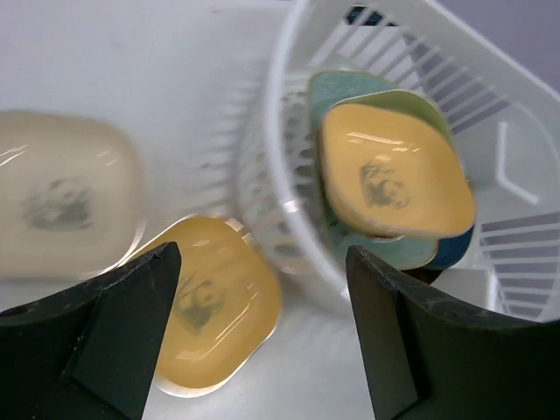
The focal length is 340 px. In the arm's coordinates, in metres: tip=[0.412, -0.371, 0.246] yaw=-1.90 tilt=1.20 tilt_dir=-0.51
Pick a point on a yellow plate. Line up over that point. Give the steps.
Yellow plate: pixel (394, 171)
Where the gripper would land: (178, 283)
Offset right in the picture ≈ 0.166 m
Offset up in the picture ≈ 0.099 m
Picture right, in the arm's axes = (cos(yaw), sin(yaw)) = (cos(-1.90), sin(-1.90)) = (-0.323, -0.946)
Picture up, in the arm's axes = (-sin(yaw), cos(yaw)) = (0.946, -0.323)
Move = offset right × picture right + offset up × picture up = 0.166 × (-0.323, -0.946) + 0.099 × (0.946, -0.323) = (0.040, -0.189) m
New position = tip + move = (0.412, -0.371) + (0.040, -0.189) = (0.452, -0.560) m
Distance to move = √(0.040² + (-0.189)²) = 0.193 m
Lined up before moving (within 0.02 m)? 0.193 ≥ 0.02, so no
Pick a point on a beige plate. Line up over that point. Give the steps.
Beige plate: pixel (66, 206)
Where the gripper would land: (178, 283)
Offset right in the picture ≈ -0.108 m
Offset up in the picture ≈ 0.067 m
Picture right, in the arm's axes = (cos(yaw), sin(yaw)) = (cos(-1.90), sin(-1.90)) = (-0.323, -0.946)
Picture up, in the arm's axes = (-sin(yaw), cos(yaw)) = (0.946, -0.323)
Move = offset right × picture right + offset up × picture up = -0.108 × (-0.323, -0.946) + 0.067 × (0.946, -0.323) = (0.098, 0.081) m
New position = tip + move = (0.412, -0.371) + (0.098, 0.081) = (0.510, -0.290) m
Distance to move = √(0.098² + 0.081²) = 0.127 m
Lined up before moving (within 0.02 m)? 0.127 ≥ 0.02, so no
